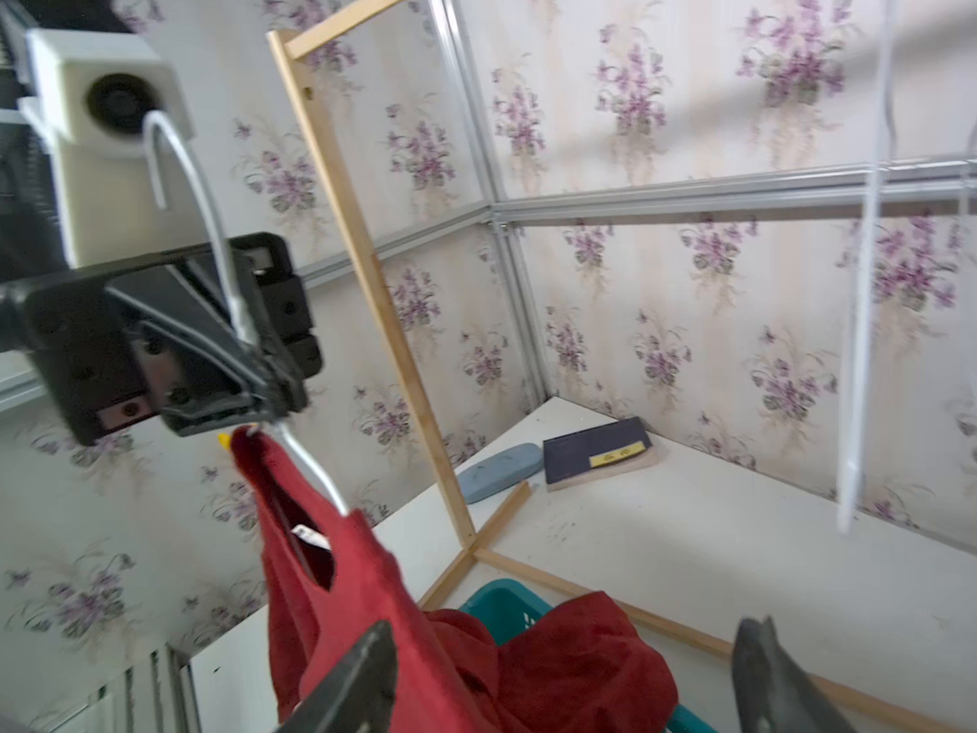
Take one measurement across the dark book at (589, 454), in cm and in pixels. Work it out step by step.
Real span ≈ 18.3 cm
Endpoints: (544, 466), (650, 439)
Span in pixels = √((650 − 544)² + (466 − 439)²) = 109 px
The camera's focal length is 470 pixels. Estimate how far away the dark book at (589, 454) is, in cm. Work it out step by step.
Distance = focal length × real span / span in pixels = 470 × 18.3 / 109 = 78.9 cm
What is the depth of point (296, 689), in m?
0.264
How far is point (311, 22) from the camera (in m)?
0.668
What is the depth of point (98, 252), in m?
0.184
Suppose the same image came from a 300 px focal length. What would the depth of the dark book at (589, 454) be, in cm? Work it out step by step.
Distance = focal length × real span / span in pixels = 300 × 18.3 / 109 = 50.4 cm
